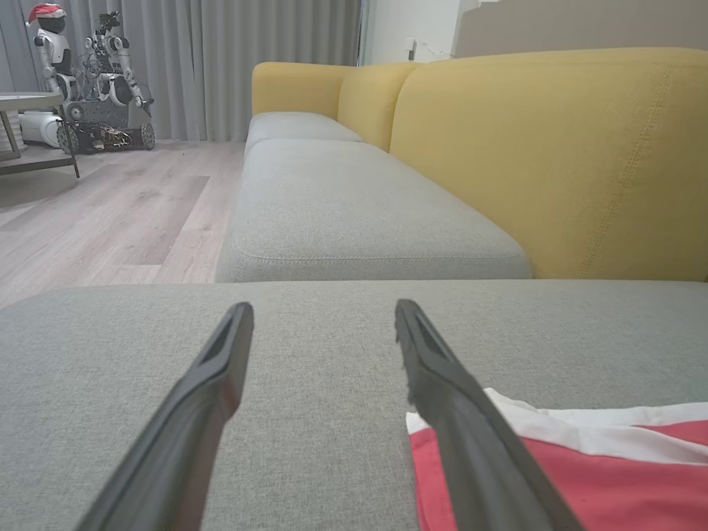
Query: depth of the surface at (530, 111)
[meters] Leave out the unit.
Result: 0.755
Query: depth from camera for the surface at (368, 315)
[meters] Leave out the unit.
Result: 0.364
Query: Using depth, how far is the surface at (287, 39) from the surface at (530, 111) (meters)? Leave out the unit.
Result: 3.123
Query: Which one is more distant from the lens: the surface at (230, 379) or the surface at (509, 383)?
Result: surface at (509, 383)
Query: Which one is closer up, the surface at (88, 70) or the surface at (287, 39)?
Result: surface at (88, 70)
